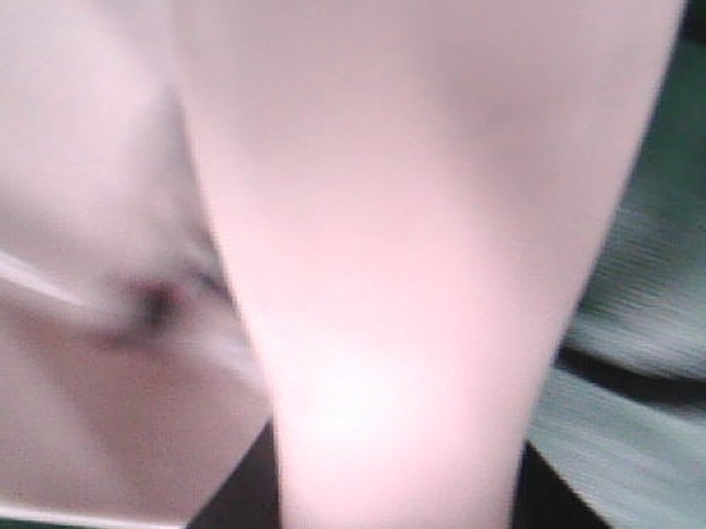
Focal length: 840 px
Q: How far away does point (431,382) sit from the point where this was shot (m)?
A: 0.084
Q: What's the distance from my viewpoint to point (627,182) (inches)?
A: 7.6
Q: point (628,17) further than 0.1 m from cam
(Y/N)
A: N
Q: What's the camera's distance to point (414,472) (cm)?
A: 8.5
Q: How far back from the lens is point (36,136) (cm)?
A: 22.6
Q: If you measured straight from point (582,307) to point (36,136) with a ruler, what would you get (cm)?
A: 14.8
